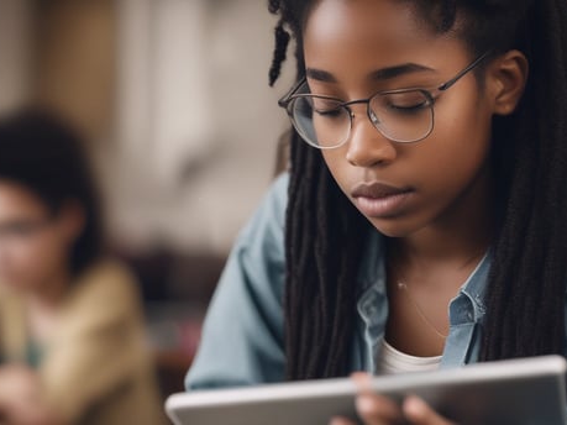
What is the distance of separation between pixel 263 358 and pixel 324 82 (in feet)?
1.44

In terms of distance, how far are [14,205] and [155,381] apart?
641mm

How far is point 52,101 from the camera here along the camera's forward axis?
533 centimetres

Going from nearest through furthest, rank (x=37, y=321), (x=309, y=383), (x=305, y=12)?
1. (x=309, y=383)
2. (x=305, y=12)
3. (x=37, y=321)

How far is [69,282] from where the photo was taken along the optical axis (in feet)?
8.36

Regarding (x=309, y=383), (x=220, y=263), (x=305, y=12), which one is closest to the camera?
(x=309, y=383)

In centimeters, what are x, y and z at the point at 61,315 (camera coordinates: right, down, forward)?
(-56, 26, 247)

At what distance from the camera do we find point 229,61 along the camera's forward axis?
5497mm

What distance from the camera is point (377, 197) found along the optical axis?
1.15 m

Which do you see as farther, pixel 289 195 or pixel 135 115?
pixel 135 115

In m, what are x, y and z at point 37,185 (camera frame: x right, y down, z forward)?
(-0.65, -0.07, 2.59)

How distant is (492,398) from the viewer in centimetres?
96

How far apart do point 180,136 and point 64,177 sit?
9.32ft

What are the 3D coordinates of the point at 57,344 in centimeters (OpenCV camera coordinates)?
(-56, 33, 242)

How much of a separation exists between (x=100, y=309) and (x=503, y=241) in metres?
1.47

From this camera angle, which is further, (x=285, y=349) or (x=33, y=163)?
(x=33, y=163)

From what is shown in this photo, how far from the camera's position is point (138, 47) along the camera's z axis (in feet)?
18.0

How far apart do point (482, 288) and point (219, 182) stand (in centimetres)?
429

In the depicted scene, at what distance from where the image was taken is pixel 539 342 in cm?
116

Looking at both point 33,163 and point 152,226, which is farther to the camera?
point 152,226

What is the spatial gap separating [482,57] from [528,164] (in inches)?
6.2

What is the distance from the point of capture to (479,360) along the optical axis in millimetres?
1227

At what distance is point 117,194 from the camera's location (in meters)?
5.41
